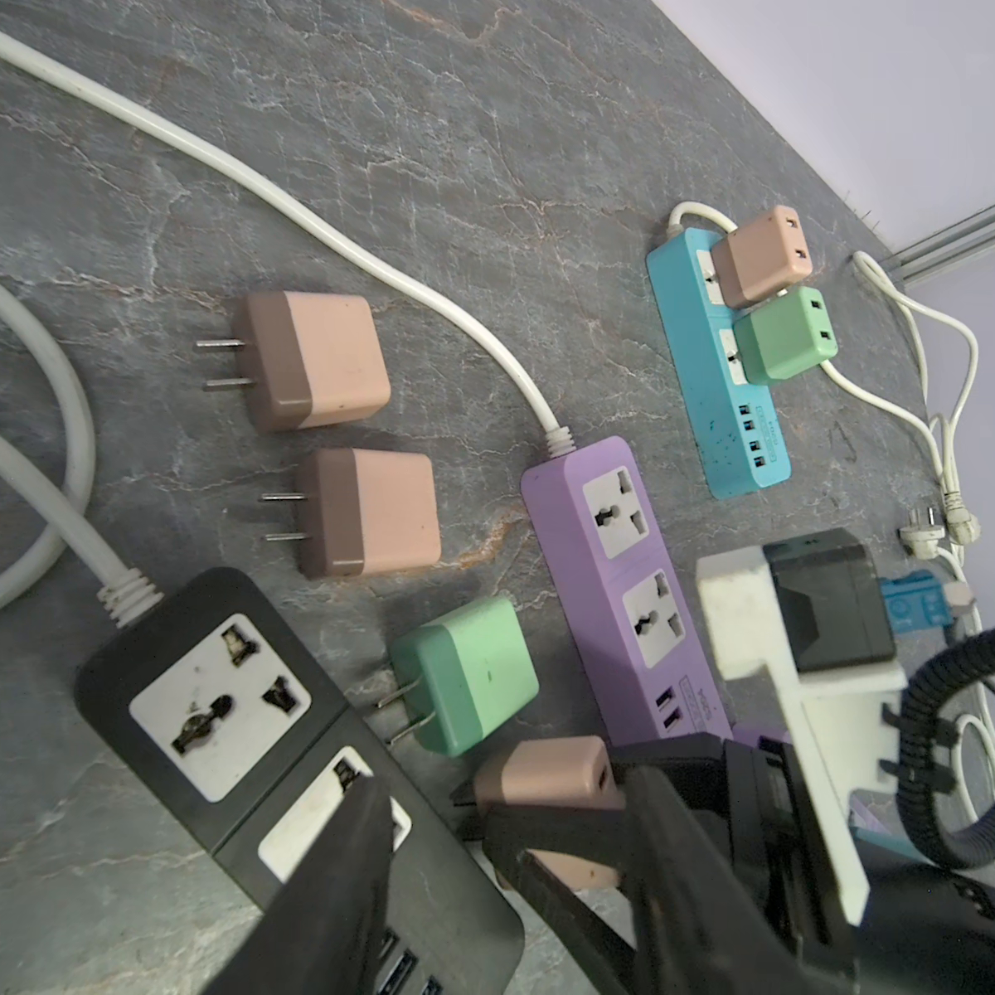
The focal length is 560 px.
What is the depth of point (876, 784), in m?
0.150
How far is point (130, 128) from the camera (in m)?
0.199
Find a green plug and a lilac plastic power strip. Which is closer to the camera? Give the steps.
Green plug: pixel (783, 333), depth: about 32.9 cm
Lilac plastic power strip: pixel (613, 571), depth: about 25.0 cm
Comparison: 25.0 < 32.9
Closer: lilac plastic power strip
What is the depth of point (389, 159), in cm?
26.3
